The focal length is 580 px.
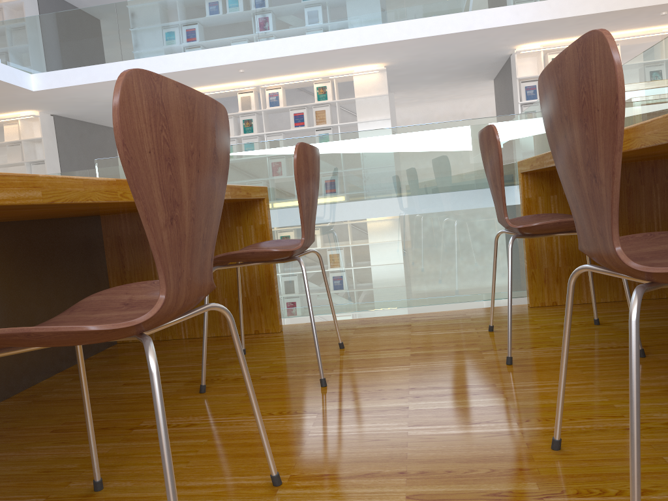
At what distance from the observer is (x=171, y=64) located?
7258 mm

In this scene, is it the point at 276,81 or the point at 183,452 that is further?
the point at 276,81

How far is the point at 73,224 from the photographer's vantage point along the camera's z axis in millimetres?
2258

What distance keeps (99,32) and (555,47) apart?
234 inches

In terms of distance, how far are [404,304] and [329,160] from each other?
2.28ft

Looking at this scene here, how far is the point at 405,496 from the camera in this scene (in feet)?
3.27

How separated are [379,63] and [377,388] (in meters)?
7.02

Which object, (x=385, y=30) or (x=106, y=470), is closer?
(x=106, y=470)

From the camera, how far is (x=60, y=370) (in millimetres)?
2101

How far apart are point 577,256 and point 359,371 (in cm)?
115

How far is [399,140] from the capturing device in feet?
7.96

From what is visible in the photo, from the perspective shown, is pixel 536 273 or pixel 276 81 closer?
pixel 536 273

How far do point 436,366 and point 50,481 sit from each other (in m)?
1.04

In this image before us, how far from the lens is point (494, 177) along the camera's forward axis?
173 cm

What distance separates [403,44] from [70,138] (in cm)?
584

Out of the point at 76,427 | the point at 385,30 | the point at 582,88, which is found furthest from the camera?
the point at 385,30

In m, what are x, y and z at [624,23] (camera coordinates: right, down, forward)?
(3.55, -2.78, 7.07)

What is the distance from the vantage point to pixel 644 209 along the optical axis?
2.30 meters

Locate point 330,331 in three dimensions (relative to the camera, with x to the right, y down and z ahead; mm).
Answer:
(-14, 325, 2332)

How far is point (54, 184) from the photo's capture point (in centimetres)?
98

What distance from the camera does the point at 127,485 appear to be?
1.14 meters

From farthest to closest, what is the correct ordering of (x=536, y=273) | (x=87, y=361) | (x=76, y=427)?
(x=536, y=273), (x=87, y=361), (x=76, y=427)

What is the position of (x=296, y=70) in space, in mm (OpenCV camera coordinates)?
(-507, -2439, 7824)
